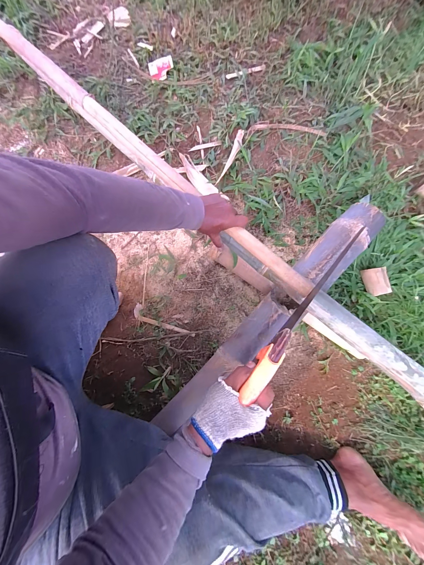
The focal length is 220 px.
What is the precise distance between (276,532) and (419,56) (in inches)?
62.43

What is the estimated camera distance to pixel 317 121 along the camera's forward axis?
77.8 centimetres

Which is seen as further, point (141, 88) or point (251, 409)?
point (141, 88)

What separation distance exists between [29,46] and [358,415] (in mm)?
1390

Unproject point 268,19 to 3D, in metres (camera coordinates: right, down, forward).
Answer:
(0.226, -1.049, 0.891)

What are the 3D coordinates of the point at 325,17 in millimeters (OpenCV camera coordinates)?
(477, -1119, 941)

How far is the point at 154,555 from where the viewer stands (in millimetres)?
252

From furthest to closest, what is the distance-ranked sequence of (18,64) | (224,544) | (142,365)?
(18,64)
(142,365)
(224,544)

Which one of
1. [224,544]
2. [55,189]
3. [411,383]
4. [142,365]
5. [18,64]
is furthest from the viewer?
[18,64]

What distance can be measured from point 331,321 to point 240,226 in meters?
0.281

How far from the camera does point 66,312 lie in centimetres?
28.4

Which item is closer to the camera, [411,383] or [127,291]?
[411,383]

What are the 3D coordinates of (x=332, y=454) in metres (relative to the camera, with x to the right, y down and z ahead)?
(0.296, 0.424, 0.548)

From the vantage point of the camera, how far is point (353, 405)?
58.3 centimetres

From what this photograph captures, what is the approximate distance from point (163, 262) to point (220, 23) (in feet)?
3.326

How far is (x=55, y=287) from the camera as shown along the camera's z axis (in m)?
0.263

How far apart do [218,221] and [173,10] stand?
1.084 meters

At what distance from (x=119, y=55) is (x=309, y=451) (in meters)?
1.436

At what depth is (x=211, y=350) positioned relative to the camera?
61.4 cm

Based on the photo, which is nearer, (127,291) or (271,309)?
(271,309)

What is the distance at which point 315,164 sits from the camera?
0.747m

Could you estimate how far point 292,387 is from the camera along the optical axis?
0.600 m

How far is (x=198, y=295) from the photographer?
0.654m
